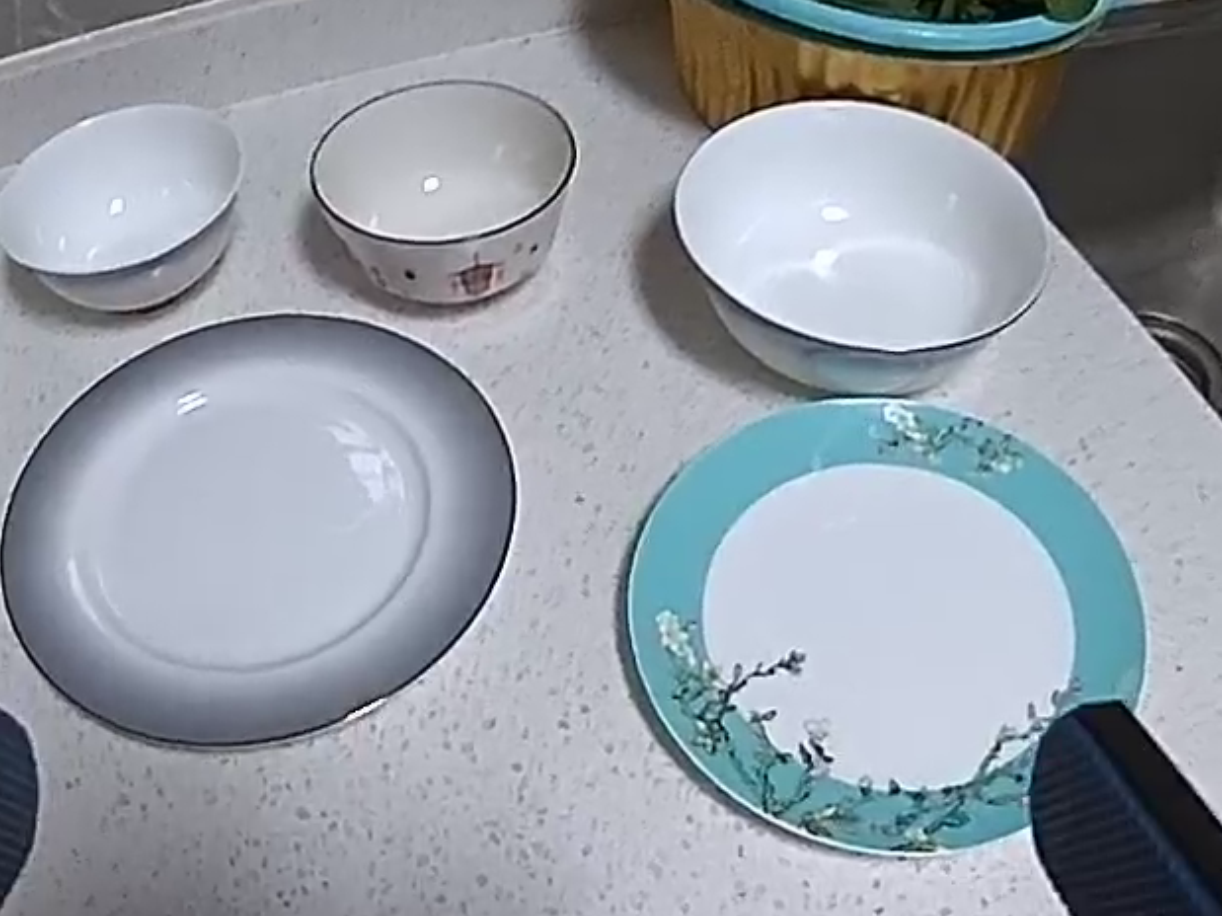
<question>Down or up: in the picture, where is the small white bowl at (x=117, y=204) compared with the grey-rimmed plate at (x=255, y=530)?
[1] down
[2] up</question>
<answer>[2]</answer>
<question>Left or right: which way does the grey-rimmed plate at (x=255, y=530) travel to reach the larger white bowl at (x=857, y=237) in this shot?
[1] left
[2] right</question>
<answer>[2]</answer>
<question>Direction check: does moving the small white bowl at (x=117, y=204) to the larger white bowl at (x=857, y=237) mean going left or right in the image?
[1] right
[2] left</question>
<answer>[1]</answer>
<question>Is the grey-rimmed plate at (x=255, y=530) too wide to fit between the fingers when they open to 0.35 m?
[1] No
[2] Yes</question>
<answer>[1]</answer>
